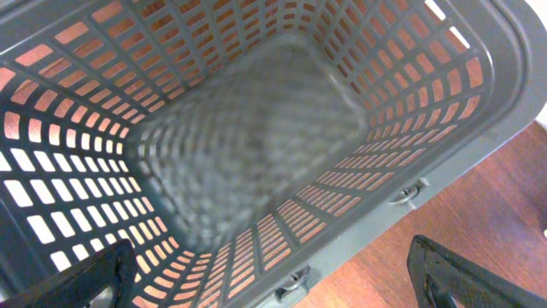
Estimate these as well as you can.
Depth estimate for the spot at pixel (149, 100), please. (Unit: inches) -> 15.9 inches
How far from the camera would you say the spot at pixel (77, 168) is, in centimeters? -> 31.5 centimeters
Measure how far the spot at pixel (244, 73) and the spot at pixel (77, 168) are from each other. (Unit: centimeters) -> 27.4 centimeters
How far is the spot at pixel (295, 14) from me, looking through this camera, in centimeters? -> 43.1 centimeters
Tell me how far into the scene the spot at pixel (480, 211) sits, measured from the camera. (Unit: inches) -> 19.0 inches
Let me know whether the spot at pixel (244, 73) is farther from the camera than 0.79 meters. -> nope
